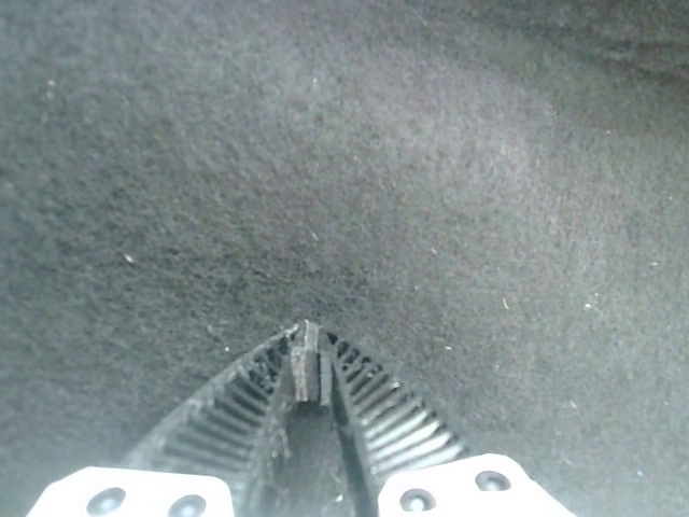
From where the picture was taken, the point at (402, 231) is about 6.3 in away.
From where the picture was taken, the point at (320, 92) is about 5.9 in away.
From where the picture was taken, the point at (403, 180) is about 6.3 in away.
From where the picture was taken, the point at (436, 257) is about 6.4 in away.
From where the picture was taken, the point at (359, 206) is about 6.2 in away.
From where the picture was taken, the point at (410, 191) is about 6.3 in away.
